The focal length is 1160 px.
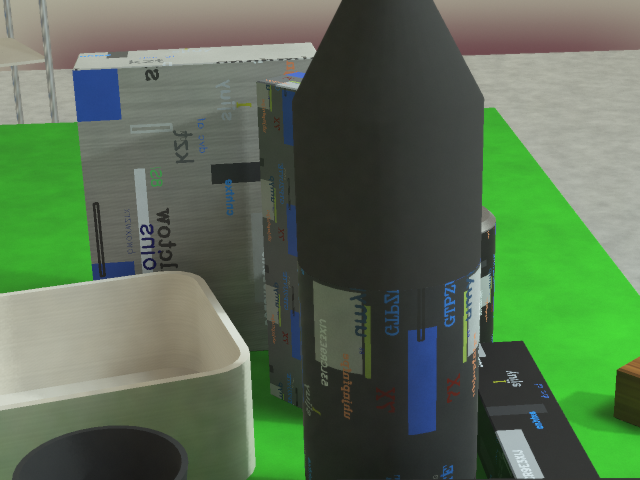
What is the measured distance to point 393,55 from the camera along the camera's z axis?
0.498 meters

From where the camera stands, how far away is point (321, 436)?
0.564 meters

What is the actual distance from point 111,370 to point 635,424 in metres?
0.343

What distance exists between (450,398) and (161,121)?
12.22 inches

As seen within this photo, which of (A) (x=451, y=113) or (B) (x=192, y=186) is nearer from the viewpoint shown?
(A) (x=451, y=113)

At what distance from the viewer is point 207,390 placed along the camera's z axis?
24.95 inches

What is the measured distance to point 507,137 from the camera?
1356 millimetres

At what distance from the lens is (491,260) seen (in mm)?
753

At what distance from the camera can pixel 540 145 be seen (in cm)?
361.8

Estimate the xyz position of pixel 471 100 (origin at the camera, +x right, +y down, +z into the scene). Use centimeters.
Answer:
(6.7, -6.1, 51.3)

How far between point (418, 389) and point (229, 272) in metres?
0.290

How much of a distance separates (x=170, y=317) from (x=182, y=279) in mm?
30

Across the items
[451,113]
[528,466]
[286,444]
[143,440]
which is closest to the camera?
[451,113]

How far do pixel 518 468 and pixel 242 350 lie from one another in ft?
0.552

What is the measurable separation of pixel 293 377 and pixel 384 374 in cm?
21.3

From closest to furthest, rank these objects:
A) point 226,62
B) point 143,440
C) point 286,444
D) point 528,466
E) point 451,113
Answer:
point 451,113 → point 143,440 → point 528,466 → point 286,444 → point 226,62

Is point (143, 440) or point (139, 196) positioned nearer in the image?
point (143, 440)

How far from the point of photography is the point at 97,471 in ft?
1.852

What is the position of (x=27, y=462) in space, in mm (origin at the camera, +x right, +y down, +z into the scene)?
(-134, 102, 535)

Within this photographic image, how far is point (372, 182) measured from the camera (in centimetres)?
50.4

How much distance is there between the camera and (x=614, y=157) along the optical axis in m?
3.470

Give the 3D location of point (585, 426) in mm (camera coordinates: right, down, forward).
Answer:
(163, 114, 713)
